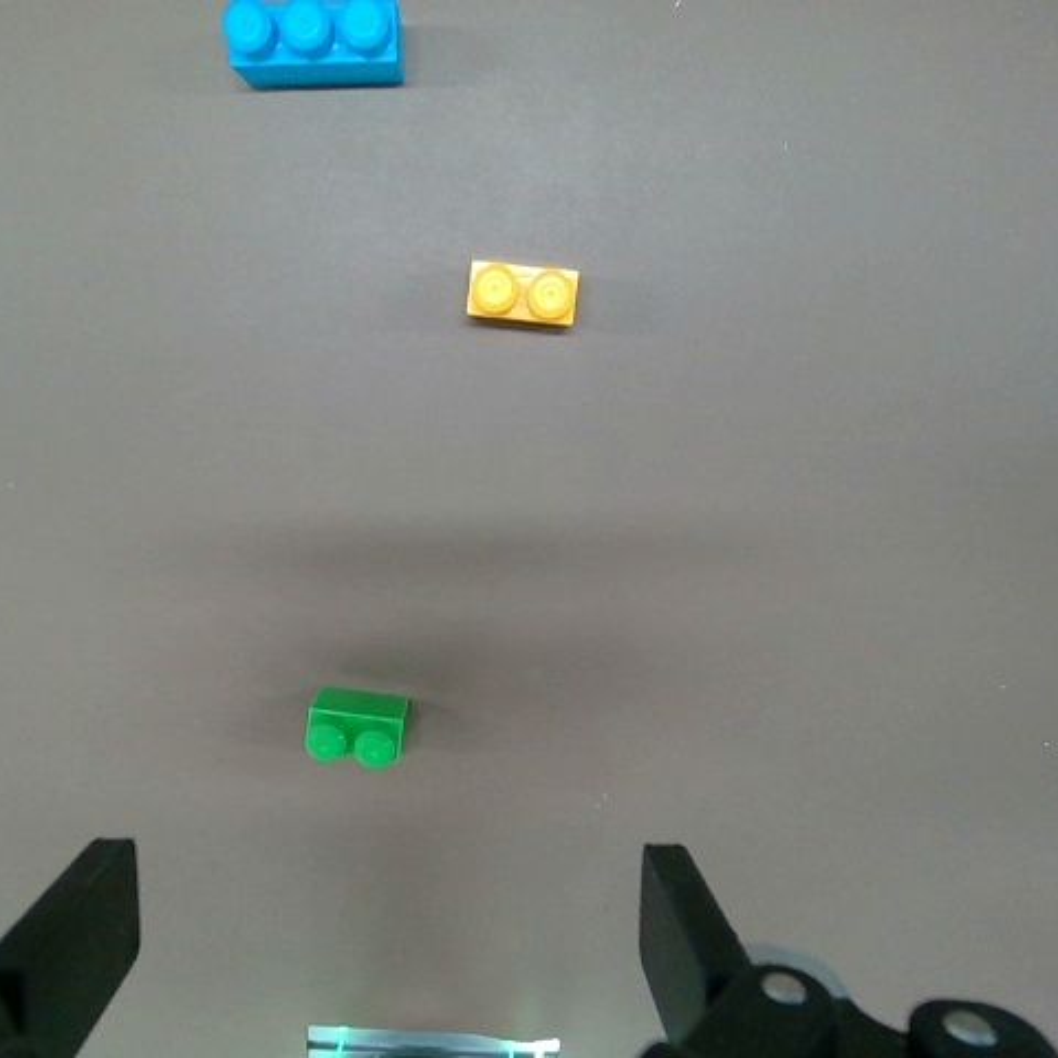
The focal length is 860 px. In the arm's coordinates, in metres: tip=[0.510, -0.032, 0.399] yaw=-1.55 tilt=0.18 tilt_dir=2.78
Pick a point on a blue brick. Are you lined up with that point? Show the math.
Blue brick: at (314, 40)
Going straight down, the gripper lands at: (473, 474)
Offset right in the image ≈ -0.081 m
Offset up in the image ≈ 0.246 m
Image right, in the arm's axes = (cos(yaw), sin(yaw)) = (cos(-1.55), sin(-1.55)) = (0.021, -1.000)
Image up, in the arm's axes = (-sin(yaw), cos(yaw)) = (1.000, 0.021)
Move = offset right · image right + offset up · image up = -0.081 · (0.021, -1.000) + 0.246 · (1.000, 0.021) = (0.244, 0.086) m
New position = tip + move = (0.510, -0.032) + (0.244, 0.086) = (0.754, 0.054) m
Distance to move = √(0.244² + 0.086²) = 0.259 m
Lined up (within 0.02 m)? 0.259 ≥ 0.02, so no
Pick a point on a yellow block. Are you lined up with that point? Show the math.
Yellow block: at (523, 294)
Going straight down, the gripper lands at: (473, 474)
Offset right in the image ≈ 0.032 m
Offset up in the image ≈ 0.112 m
Image right, in the arm's axes = (cos(yaw), sin(yaw)) = (cos(-1.55), sin(-1.55)) = (0.021, -1.000)
Image up, in the arm's axes = (-sin(yaw), cos(yaw)) = (1.000, 0.021)
Move = offset right · image right + offset up · image up = 0.032 · (0.021, -1.000) + 0.112 · (1.000, 0.021) = (0.113, -0.030) m
New position = tip + move = (0.510, -0.032) + (0.113, -0.030) = (0.623, -0.062) m
Distance to move = √(0.113² + (-0.030)²) = 0.117 m
Lined up (within 0.02 m)? 0.117 ≥ 0.02, so no
